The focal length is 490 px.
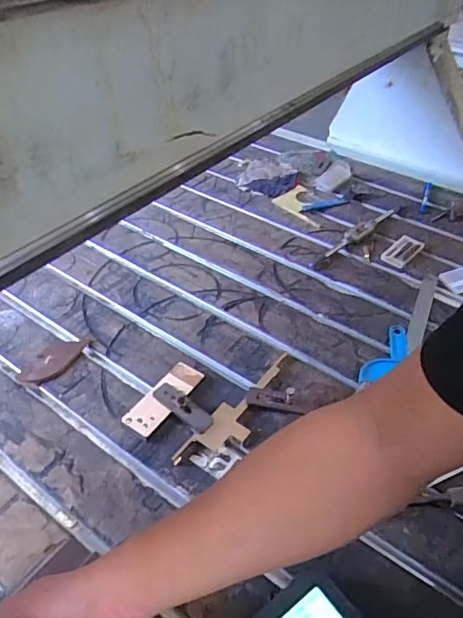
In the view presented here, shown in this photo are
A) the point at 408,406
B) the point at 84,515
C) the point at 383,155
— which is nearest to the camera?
the point at 408,406

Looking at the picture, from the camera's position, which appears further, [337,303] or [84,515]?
[337,303]

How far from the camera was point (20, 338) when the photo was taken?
802 millimetres

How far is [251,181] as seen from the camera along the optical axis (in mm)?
1174

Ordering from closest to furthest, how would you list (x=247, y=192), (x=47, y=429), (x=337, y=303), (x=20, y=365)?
(x=47, y=429), (x=20, y=365), (x=337, y=303), (x=247, y=192)

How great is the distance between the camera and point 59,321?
2.764 ft

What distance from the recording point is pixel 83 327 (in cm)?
82.5

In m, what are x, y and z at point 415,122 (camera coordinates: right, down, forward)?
(0.457, -0.463, 1.224)

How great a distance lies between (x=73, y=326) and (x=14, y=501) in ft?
1.003

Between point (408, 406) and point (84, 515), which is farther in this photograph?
point (84, 515)

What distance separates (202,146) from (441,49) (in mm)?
896

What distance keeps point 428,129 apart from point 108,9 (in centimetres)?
102.9

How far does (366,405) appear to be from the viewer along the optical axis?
34.3 cm

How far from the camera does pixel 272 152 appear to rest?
1.262m

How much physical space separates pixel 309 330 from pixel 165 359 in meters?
0.244

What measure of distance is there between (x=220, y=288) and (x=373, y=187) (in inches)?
20.38

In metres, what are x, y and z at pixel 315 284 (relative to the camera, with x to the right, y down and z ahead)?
(0.158, -0.046, 0.926)

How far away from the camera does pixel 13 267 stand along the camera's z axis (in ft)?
1.389

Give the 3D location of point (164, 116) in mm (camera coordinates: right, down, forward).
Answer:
(-71, -202, 519)

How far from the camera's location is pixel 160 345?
0.801 metres

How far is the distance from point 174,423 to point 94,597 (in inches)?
13.54

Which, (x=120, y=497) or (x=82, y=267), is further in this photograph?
(x=82, y=267)

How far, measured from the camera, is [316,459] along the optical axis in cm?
34.4
